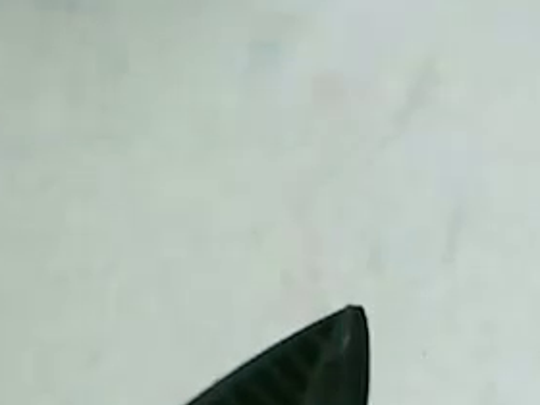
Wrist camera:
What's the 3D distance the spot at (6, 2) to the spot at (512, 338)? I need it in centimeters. 22.0 cm
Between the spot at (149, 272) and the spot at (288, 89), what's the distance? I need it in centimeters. 8.4 cm
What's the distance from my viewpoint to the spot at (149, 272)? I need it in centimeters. 31.1 cm
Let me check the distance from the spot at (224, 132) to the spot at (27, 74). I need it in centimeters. 6.7 cm
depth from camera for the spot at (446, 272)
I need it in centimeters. 33.3 cm
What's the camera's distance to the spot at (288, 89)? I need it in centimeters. 33.0 cm
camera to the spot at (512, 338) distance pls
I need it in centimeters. 33.4 cm
